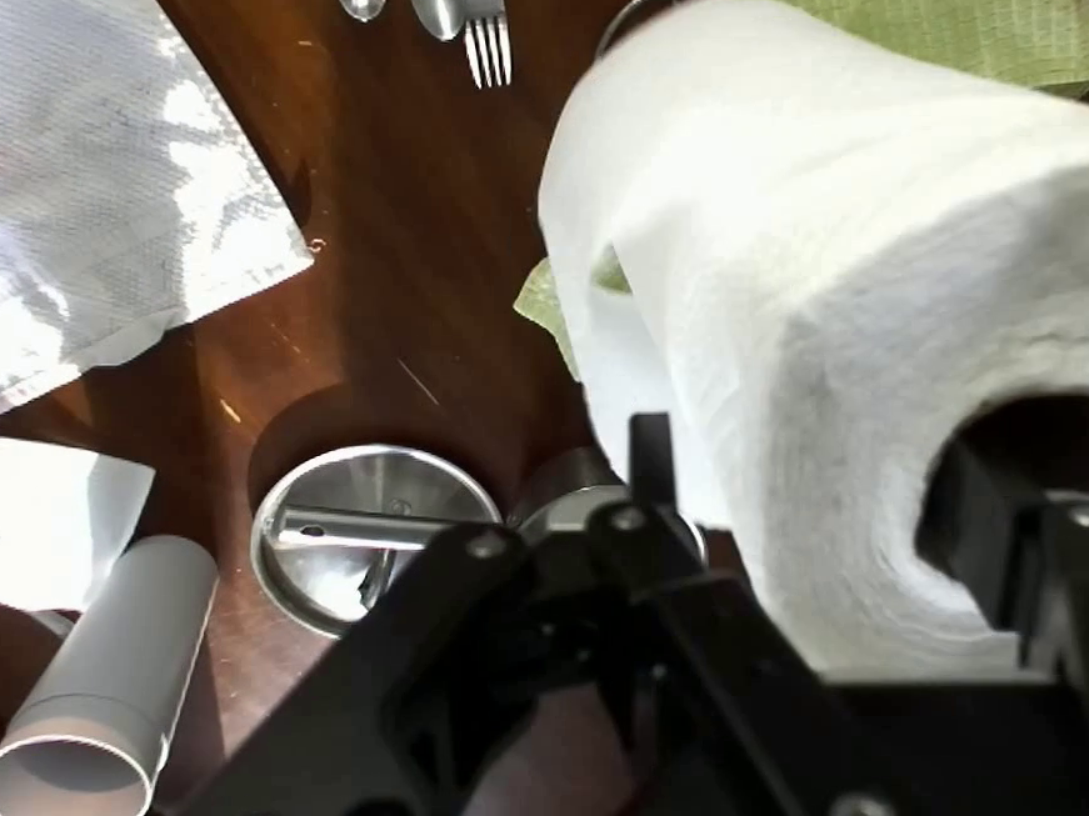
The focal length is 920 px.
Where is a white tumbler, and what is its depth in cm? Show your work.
Position in the image: (78, 757)
Opposite edges: (55, 655), (174, 727)
Apparent span = √((174 - 55)² + (727 - 655)²) = 139 px
Physical span ≈ 8.7 cm
Distance = focal length × physical span / apparent span = 920 × 8.7 / 139 = 57.6 cm
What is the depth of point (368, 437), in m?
0.669
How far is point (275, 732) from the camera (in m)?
0.086
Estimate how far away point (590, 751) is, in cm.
90.6
